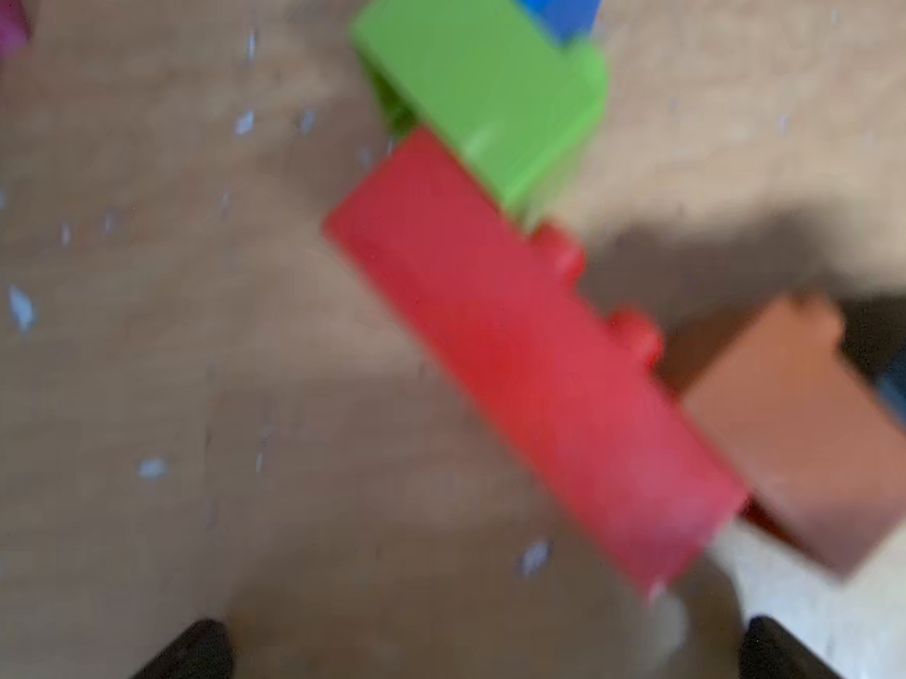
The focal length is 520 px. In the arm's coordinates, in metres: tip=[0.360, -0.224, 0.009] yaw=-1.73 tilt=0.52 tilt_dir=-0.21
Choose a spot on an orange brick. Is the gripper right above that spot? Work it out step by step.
Orange brick: at (826, 416)
Where the gripper would land: (472, 636)
Offset right in the picture ~ 0.049 m
Offset up in the picture ~ 0.039 m
Picture right, in the arm's axes = (cos(yaw), sin(yaw)) = (cos(-1.73), sin(-1.73)) = (-0.159, -0.987)
Picture up, in the arm's axes = (-sin(yaw), cos(yaw)) = (0.987, -0.159)
Move = offset right * picture right + offset up * picture up = 0.049 * (-0.159, -0.987) + 0.039 * (0.987, -0.159) = (0.031, -0.055) m
Goal = tip + move = (0.360, -0.224) + (0.031, -0.055) = (0.391, -0.279) m
Distance to move = sqrt(0.031**2 + (-0.055)**2) = 0.063 m
Lined up (within 0.02 m)? 0.063 >= 0.02, so no
